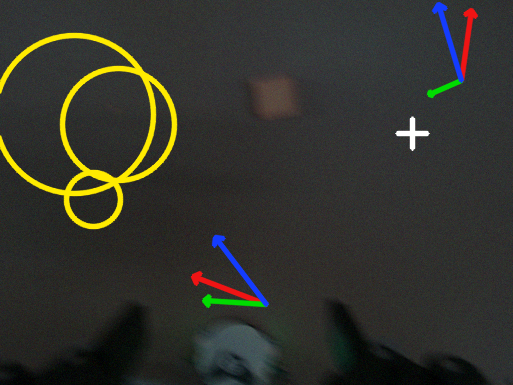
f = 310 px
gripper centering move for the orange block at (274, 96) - 1.7 inches right, 7.2 inches up
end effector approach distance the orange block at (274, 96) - 15.6 inches
